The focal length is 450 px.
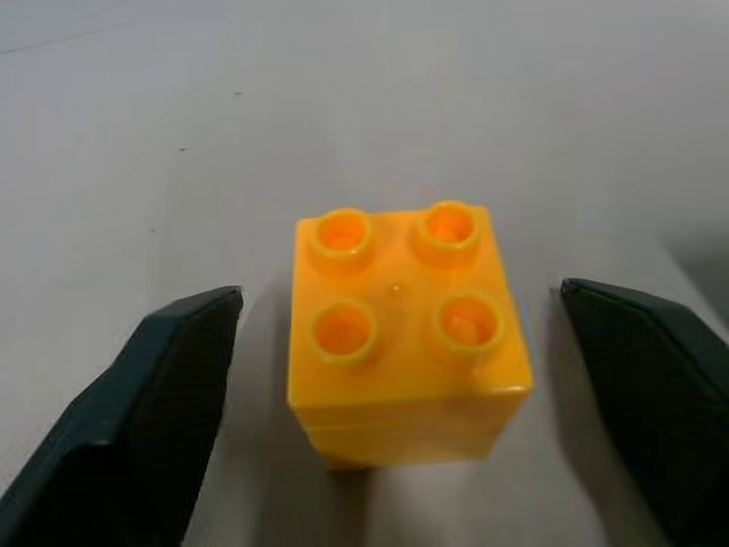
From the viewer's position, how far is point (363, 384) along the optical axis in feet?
0.207

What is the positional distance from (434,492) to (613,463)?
3.4 cm

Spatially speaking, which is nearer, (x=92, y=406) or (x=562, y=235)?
(x=92, y=406)

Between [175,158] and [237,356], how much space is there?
7.5cm

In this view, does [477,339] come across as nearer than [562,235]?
Yes

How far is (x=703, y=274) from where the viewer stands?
105 millimetres

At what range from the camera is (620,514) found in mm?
78

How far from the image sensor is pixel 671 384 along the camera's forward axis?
64 millimetres

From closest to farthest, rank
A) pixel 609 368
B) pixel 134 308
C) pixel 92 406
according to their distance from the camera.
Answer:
pixel 92 406, pixel 609 368, pixel 134 308

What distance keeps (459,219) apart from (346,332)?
0.028 metres

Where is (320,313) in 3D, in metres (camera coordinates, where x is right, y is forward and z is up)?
(-0.006, 0.066, -0.006)

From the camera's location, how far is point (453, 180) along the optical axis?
12.7 cm

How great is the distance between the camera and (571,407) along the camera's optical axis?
89mm

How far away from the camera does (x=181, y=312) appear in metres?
0.075

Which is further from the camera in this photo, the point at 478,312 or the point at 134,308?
the point at 134,308

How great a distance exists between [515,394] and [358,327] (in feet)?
0.080

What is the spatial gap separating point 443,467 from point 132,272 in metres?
0.089

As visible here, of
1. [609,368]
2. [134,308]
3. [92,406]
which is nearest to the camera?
[92,406]

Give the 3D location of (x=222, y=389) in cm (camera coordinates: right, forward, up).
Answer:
(-2.6, 8.1, -2.1)

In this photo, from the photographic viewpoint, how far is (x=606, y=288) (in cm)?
8.4

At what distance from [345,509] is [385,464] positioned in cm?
1.1

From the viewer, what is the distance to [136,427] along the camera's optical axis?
5.6 centimetres

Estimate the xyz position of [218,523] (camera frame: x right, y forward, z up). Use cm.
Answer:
(-2.6, 7.9, -4.5)
